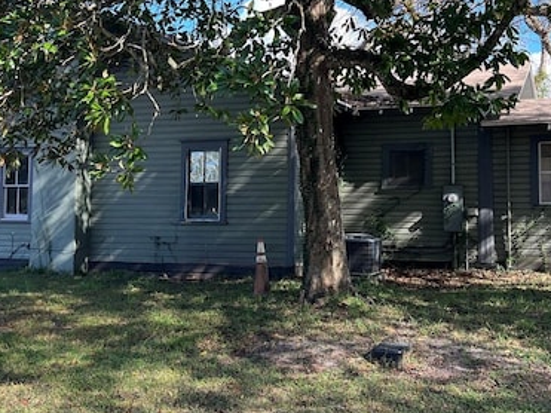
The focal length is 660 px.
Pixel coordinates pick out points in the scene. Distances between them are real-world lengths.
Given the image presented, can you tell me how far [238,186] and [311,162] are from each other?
12.8 feet

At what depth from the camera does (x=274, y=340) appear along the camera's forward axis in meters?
7.22

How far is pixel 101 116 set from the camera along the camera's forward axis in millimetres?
4995

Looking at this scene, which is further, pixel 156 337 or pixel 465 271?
pixel 465 271

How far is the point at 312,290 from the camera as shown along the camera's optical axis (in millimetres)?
8791

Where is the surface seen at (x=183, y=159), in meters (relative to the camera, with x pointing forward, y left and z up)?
(12.85, 1.77, 0.91)

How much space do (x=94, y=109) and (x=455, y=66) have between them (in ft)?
14.9

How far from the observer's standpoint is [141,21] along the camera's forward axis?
6550 mm

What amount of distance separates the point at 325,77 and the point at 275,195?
384 cm

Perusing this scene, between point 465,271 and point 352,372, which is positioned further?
point 465,271

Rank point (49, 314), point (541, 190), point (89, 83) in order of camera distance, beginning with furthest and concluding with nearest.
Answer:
point (541, 190)
point (49, 314)
point (89, 83)

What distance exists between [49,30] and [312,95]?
12.2ft

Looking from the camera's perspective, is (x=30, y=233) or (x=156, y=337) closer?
(x=156, y=337)

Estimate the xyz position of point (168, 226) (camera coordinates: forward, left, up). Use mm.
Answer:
(12970, 2064, -383)

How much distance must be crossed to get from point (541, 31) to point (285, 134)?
38.6 ft

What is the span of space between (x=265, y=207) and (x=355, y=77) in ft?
12.4

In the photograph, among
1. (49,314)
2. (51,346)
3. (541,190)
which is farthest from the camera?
(541,190)

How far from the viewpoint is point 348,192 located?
13758mm

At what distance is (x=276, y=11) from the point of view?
6187 mm

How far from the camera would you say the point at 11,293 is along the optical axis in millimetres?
10860

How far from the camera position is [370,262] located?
11365 mm

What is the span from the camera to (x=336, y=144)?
534 inches

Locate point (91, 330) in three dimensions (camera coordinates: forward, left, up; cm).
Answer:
(814, 220, -149)
